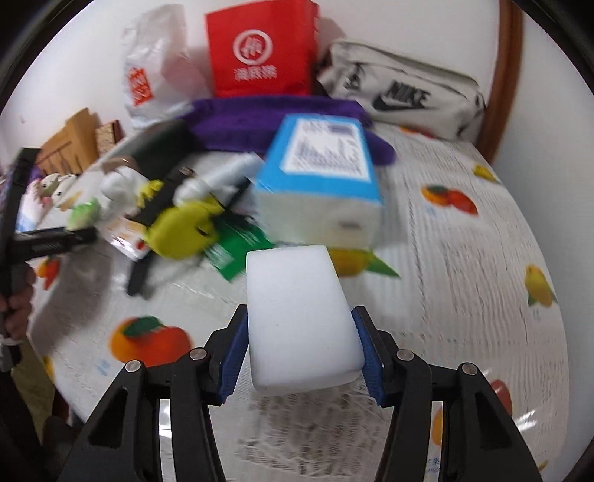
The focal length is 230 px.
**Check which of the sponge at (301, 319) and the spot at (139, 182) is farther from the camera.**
spot at (139, 182)

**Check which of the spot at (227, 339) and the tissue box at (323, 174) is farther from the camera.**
tissue box at (323, 174)

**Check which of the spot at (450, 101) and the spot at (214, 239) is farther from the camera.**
spot at (450, 101)

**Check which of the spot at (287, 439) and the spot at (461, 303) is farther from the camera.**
spot at (461, 303)

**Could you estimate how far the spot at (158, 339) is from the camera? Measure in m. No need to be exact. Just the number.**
0.13

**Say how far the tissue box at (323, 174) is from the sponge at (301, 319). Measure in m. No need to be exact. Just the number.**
0.10

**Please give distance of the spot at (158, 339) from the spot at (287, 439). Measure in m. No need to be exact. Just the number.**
0.11

